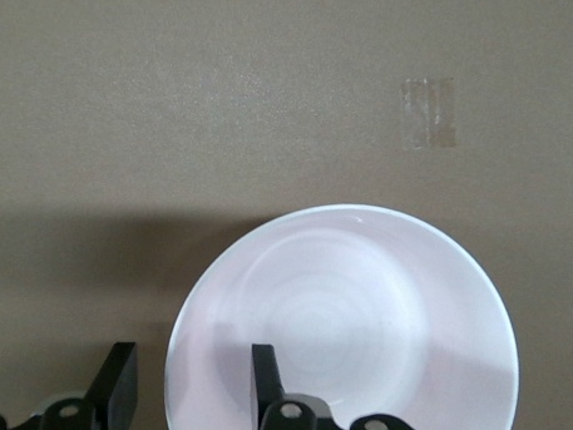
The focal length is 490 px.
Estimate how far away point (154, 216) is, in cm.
19.8
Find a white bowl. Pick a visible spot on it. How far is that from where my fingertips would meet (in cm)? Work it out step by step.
Where the fingertips would meet: pixel (192, 370), depth ≈ 16.4 cm
White bowl: pixel (383, 319), depth ≈ 19.8 cm
Forward = object depth − fingertip depth = 19.8 − 16.4 = 3.4 cm
Right of the fingertips ≈ 7.6 cm
Down from the fingertips ≈ -0.8 cm
Straight-line distance = √(forward² + right² + down²) = √(3.4² + 7.6² + (-0.8)²) = 8.4 cm
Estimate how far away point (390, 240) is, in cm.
18.3
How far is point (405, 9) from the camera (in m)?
0.199
